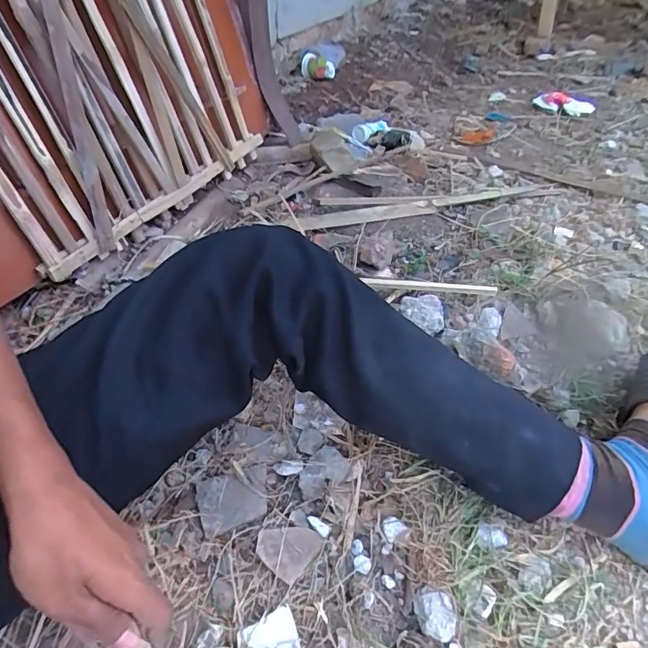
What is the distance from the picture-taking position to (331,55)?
1323mm

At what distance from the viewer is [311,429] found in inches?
20.49

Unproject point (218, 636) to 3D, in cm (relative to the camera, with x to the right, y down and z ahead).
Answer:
(-8.8, 26.3, 38.3)

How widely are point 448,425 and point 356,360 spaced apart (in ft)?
0.33

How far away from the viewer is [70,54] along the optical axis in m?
0.59

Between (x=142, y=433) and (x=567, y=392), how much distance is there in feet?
1.51

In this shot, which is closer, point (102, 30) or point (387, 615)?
point (387, 615)

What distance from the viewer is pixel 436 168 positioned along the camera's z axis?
96.0 cm

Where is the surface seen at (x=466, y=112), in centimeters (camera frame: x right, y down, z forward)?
(37.4, -55.5, 119.6)

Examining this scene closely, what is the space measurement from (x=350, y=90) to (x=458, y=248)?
680 millimetres

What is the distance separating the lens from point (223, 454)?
1.593ft

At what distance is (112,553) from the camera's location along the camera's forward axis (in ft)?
0.96

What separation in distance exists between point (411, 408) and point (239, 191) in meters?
0.57

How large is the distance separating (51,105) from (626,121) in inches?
51.45

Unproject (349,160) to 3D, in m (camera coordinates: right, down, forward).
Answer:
(0.050, -0.316, 0.876)

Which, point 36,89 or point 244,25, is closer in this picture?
point 36,89

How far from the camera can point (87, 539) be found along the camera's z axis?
288 mm

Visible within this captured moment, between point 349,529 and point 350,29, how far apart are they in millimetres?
1704

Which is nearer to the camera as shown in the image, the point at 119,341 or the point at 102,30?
the point at 119,341

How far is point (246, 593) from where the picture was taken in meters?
0.40

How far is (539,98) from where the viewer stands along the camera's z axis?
3.884ft

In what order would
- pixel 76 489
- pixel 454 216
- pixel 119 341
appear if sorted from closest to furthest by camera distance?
1. pixel 76 489
2. pixel 119 341
3. pixel 454 216

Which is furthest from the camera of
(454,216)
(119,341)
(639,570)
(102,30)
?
(454,216)
